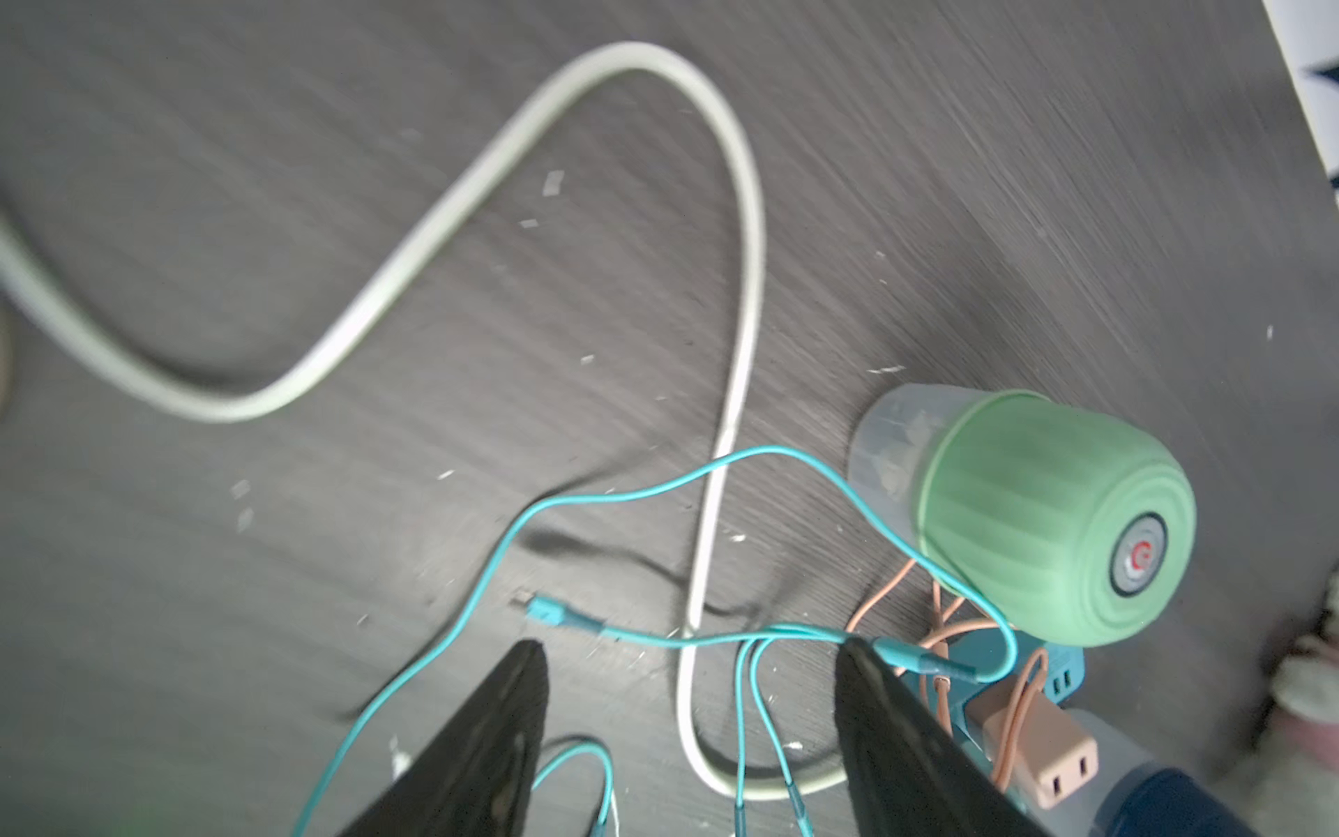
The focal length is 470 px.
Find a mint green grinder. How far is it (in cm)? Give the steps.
Position in the image: (1039, 495)
Endpoints: (977, 588), (1068, 406)
Size in pixels = sqrt((1068 - 977)^2 + (588 - 406)^2) = 203 px
True size ≈ 7.3 cm
Distance from the camera = focal length * true size / size in pixels = 470 * 7.3 / 203 = 16.9 cm
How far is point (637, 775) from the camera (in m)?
0.243
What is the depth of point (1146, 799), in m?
0.290
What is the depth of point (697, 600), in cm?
22.4
